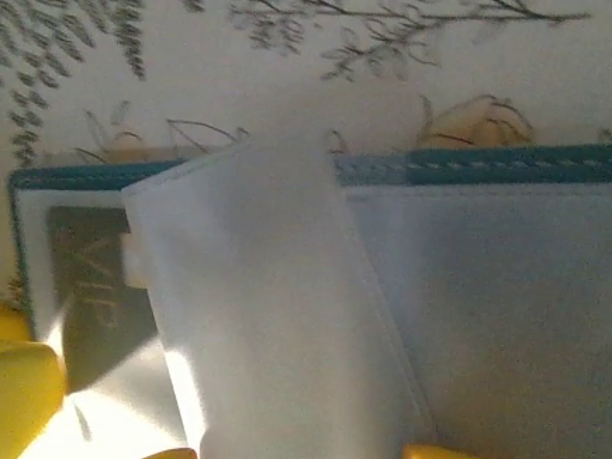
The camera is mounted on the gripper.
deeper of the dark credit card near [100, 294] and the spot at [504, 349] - the dark credit card near [100, 294]
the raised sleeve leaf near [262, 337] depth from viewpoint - 9.9 cm
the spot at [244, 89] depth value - 10.5 cm
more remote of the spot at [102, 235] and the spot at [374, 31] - the spot at [102, 235]
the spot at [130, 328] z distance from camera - 11.7 cm
